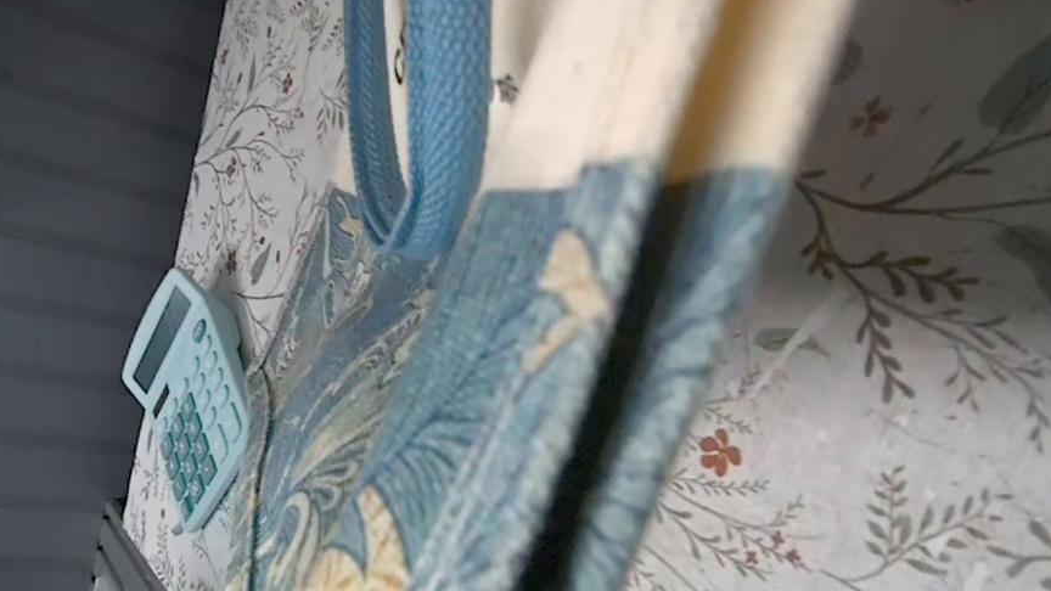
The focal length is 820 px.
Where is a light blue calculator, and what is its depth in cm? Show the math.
Location: (186, 378)
Endpoints: (171, 271), (201, 525)
Apparent span = √((201 - 171)² + (525 - 271)²) = 256 px
Actual span ≈ 16.9 cm
Distance from the camera = focal length · actual span / apparent span = 820 · 16.9 / 256 = 54.1 cm
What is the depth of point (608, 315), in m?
0.070
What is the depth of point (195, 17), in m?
0.723
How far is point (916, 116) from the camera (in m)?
0.226
